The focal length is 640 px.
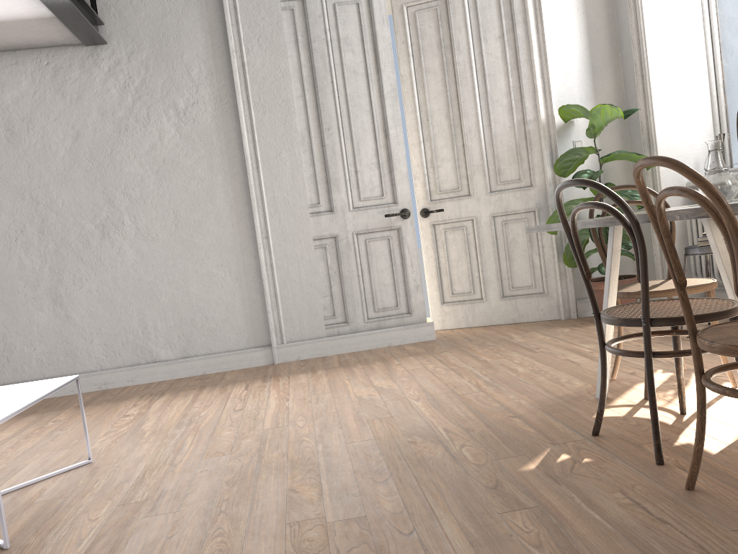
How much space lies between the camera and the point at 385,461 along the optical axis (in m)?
2.35

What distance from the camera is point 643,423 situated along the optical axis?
239 centimetres

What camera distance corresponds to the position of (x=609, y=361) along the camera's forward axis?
2688 mm

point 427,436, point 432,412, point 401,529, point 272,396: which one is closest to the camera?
point 401,529

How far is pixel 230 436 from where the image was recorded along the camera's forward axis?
295 cm

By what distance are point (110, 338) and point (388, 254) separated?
2.14m

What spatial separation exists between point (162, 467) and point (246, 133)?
9.12 feet

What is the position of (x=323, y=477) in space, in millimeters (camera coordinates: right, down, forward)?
(-162, 690, 2269)

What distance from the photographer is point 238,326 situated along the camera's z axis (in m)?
4.76

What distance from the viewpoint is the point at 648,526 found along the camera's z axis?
1.61 meters

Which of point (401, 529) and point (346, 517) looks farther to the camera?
point (346, 517)

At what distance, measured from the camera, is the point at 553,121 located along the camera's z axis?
16.2 feet

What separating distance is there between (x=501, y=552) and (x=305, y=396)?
6.91 feet

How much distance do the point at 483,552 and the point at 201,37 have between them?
4.18 metres

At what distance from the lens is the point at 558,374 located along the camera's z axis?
330 centimetres

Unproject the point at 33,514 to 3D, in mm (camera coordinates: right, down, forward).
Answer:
(-1196, 827, 2279)

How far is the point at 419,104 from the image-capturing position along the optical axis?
5.23 metres

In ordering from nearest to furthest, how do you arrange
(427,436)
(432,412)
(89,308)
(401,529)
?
(401,529)
(427,436)
(432,412)
(89,308)

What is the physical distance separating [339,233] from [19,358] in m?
2.47

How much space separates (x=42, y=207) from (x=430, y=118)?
119 inches

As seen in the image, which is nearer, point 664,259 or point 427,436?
point 427,436

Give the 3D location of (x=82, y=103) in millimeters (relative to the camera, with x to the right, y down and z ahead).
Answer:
(-2043, -1276, 4559)

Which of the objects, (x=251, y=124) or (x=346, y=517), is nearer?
(x=346, y=517)
